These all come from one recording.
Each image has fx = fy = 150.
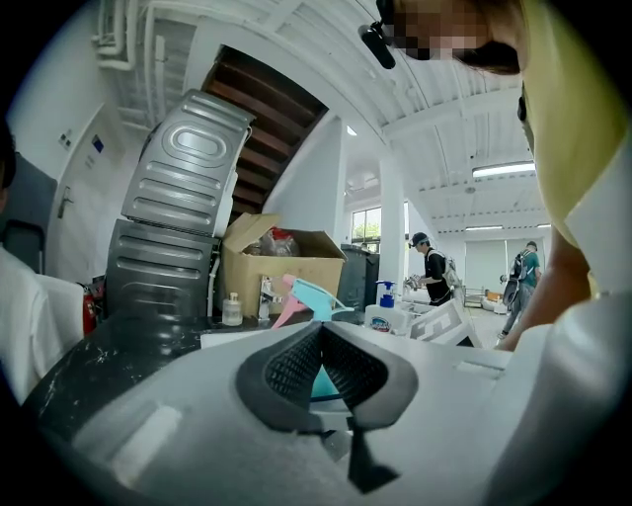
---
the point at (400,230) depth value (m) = 1.6
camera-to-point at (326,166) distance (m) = 1.4
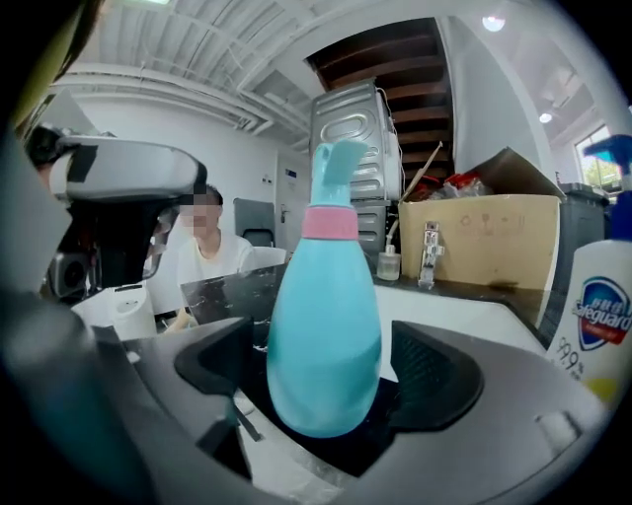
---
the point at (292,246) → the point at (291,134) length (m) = 2.2
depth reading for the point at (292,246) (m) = 2.8
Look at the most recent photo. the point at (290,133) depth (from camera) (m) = 2.4
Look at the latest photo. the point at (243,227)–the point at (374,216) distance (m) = 1.7
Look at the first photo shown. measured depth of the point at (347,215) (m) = 6.4
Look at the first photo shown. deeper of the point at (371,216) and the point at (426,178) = point at (371,216)
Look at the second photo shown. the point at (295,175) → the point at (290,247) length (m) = 1.4
